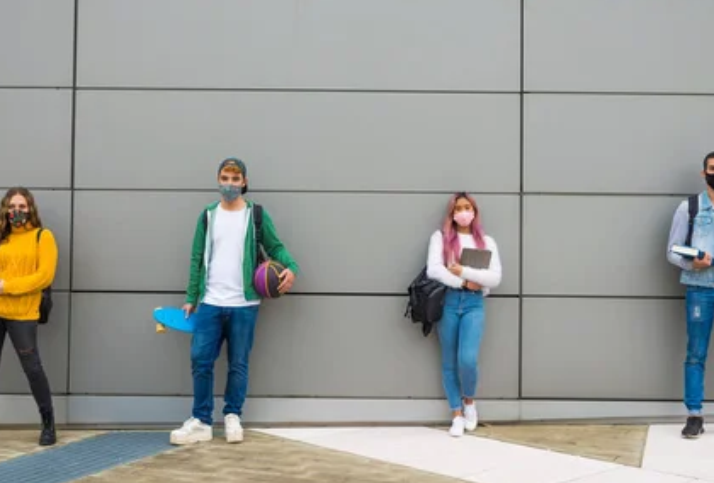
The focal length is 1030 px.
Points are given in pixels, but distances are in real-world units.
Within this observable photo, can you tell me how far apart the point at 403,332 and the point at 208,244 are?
1.80 m

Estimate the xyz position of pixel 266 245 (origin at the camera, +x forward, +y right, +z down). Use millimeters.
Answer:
(8061, -713, 33)

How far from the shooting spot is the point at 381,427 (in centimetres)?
848

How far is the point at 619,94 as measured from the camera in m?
8.45

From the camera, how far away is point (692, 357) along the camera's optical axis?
8011 mm

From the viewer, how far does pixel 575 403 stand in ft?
27.9

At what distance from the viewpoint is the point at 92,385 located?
8526 mm

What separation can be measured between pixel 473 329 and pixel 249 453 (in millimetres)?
1985

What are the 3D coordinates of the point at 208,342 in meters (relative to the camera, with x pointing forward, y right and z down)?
(7.89, -1.14, 0.77)

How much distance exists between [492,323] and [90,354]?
3317 mm

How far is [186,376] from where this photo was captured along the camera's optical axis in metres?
8.52

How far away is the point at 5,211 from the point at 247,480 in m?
2.93

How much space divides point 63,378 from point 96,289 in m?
0.77

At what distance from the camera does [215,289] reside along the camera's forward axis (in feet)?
25.8

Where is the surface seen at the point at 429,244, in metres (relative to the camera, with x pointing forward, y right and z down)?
(8.42, 0.59, 0.02)

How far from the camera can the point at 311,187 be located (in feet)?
27.8

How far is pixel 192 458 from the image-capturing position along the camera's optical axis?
24.1 ft

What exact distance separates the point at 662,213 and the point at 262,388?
360 centimetres
